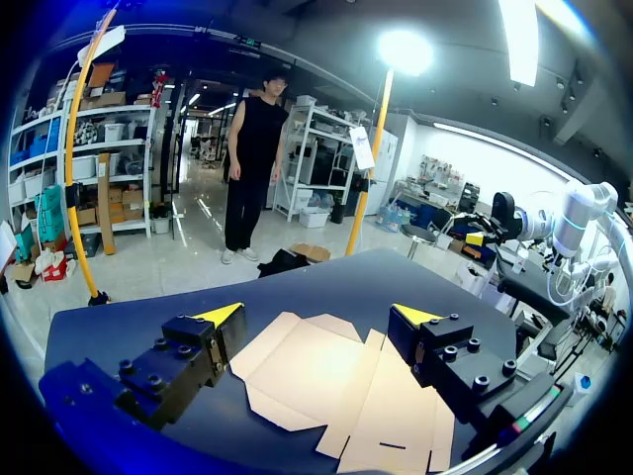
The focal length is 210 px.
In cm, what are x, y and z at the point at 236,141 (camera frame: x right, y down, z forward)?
(-64.0, -72.0, 145.0)

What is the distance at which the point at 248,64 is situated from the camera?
2.52m

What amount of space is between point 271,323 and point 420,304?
408 millimetres

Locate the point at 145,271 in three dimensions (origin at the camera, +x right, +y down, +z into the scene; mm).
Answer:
(-1474, 337, 1316)

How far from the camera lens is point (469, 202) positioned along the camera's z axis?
133.80 inches

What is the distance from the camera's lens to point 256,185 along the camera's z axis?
172.6 cm

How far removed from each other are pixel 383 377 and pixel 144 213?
8.154 ft

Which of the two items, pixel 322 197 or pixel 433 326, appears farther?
pixel 322 197

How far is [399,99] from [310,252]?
13.647 feet

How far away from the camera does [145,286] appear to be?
117.9 cm

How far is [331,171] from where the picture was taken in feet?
11.24

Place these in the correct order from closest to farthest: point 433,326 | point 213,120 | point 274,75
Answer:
point 433,326 → point 274,75 → point 213,120

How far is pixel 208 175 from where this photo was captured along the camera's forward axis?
465.2 cm

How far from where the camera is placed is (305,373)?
0.28 meters

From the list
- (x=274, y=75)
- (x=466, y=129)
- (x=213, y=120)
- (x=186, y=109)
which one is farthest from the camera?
(x=213, y=120)

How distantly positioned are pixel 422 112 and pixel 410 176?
1.70 metres

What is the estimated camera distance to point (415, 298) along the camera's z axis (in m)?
0.54

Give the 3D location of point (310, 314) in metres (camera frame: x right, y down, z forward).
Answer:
(-0.017, 0.173, 0.420)

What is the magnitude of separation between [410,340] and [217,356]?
0.286 feet

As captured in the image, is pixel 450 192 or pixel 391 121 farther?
pixel 391 121

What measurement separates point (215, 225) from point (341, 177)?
91.34 inches

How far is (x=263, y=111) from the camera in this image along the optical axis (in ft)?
4.69

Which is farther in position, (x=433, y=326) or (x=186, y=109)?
(x=186, y=109)
